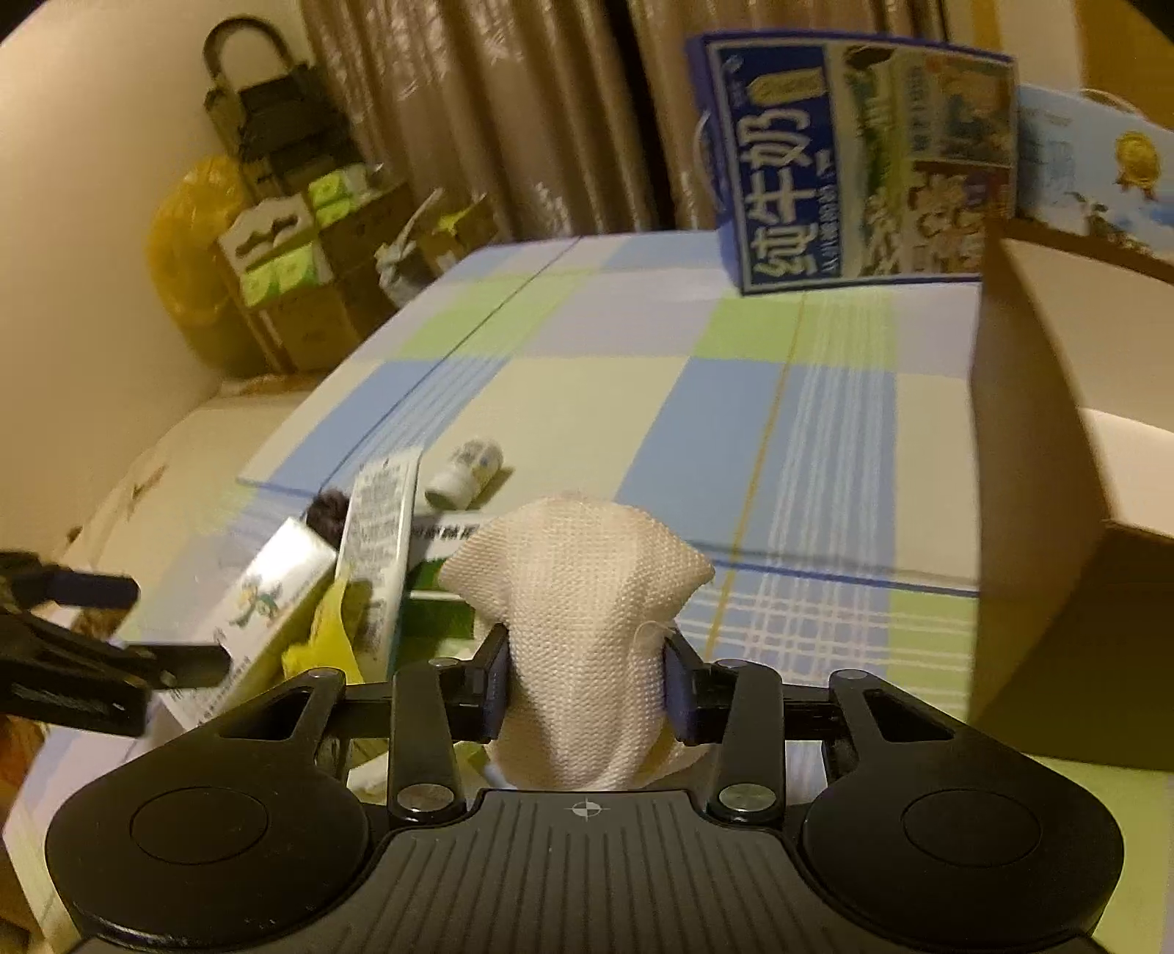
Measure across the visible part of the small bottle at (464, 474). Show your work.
Physical size ≈ 2.6 cm
Opposite edges: (447, 460), (482, 489)
Apparent size = √((482 - 447)² + (489 - 460)²) = 45 px
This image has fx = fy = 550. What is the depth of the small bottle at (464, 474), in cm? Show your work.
Distance from the camera = focal length · physical size / apparent size = 550 · 2.6 / 45 = 31.8 cm
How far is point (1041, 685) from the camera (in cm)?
11.9
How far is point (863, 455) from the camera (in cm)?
27.3
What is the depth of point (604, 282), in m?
0.506
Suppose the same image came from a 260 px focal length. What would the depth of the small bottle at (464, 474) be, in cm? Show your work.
Distance from the camera = focal length · physical size / apparent size = 260 · 2.6 / 45 = 15.0 cm
